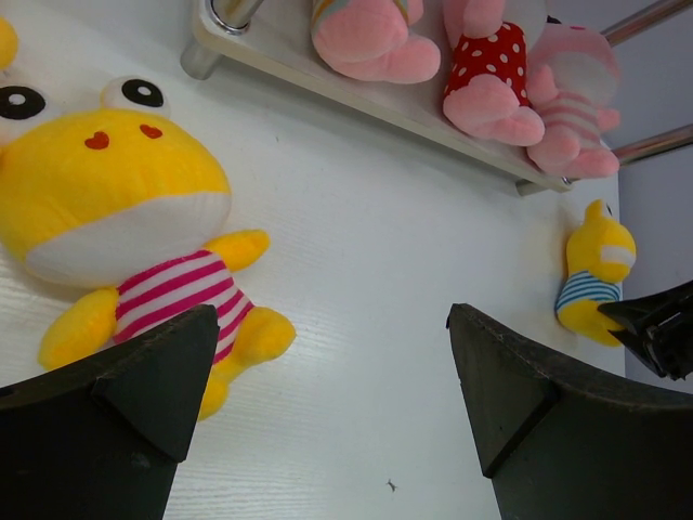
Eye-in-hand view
pixel x=216, y=182 camera distance = 244 millimetres.
which nearer pixel x=245, y=52 vs pixel x=587, y=124 = Pixel x=245, y=52.
pixel x=369, y=289 observed depth = 397 millimetres.
